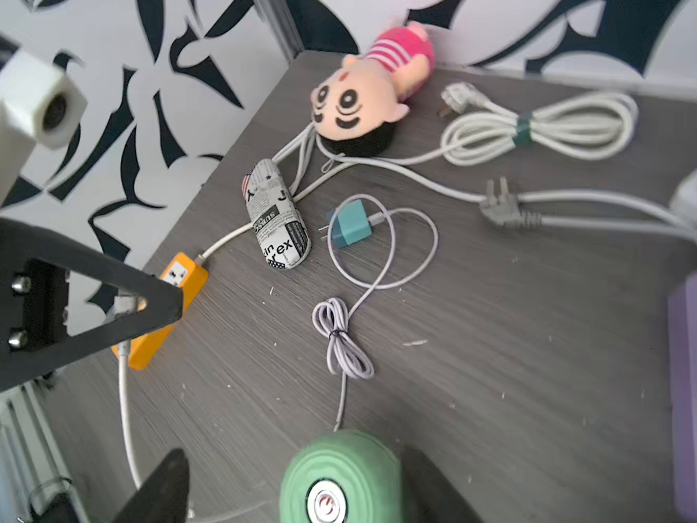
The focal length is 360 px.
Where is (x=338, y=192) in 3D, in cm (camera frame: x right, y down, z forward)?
(-1.8, -8.7, 48.2)

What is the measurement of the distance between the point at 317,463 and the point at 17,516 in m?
0.491

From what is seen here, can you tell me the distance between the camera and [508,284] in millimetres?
366

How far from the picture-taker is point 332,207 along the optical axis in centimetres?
47.5

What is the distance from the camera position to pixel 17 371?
0.428ft

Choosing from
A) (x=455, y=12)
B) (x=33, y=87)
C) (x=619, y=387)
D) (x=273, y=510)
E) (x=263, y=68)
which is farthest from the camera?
(x=263, y=68)

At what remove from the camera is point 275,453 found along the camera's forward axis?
14.30 inches

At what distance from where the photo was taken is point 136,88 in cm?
49.4

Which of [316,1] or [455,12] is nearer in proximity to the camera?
[455,12]

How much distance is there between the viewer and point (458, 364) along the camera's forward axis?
34.8 centimetres

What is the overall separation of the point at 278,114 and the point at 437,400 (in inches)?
19.27

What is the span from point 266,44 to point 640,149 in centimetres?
56.9

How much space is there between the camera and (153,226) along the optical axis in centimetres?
58.8

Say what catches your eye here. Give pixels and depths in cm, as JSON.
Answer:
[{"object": "newsprint roll", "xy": [276, 215], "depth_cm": 43.9}, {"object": "green grinder", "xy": [337, 495], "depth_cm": 22.7}, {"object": "teal adapter", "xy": [347, 224], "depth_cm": 41.9}]

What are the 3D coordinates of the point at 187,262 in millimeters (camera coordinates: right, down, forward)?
(-229, 1, 474)

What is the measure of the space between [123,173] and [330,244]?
0.364 meters

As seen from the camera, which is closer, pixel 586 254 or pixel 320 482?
pixel 320 482

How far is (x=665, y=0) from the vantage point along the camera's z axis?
0.381 m
